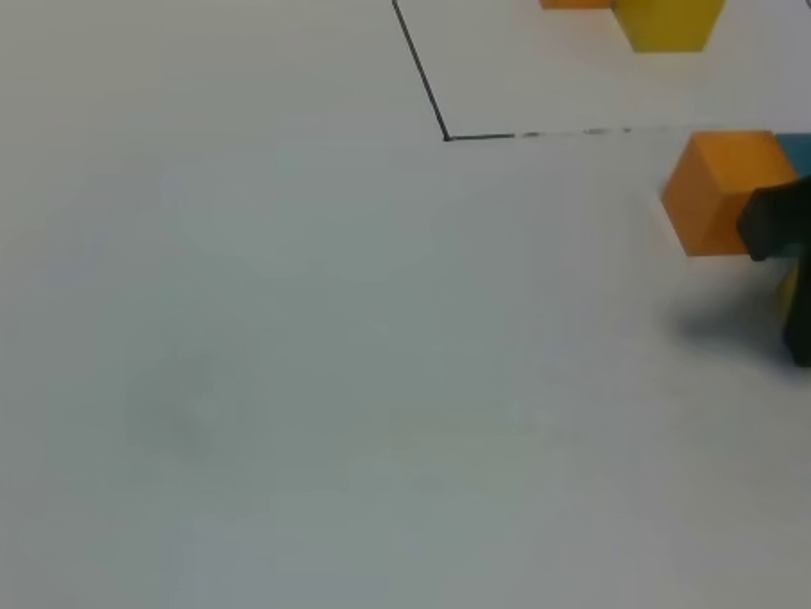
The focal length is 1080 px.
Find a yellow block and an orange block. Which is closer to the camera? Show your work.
Yellow block: at (652, 27), depth ≈ 57.9 cm
Orange block: at (724, 165), depth ≈ 47.4 cm
Comparison: 47.4 < 57.9
Closer: orange block
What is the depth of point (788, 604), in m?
0.388
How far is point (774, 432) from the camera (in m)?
0.436
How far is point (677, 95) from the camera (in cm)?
56.7
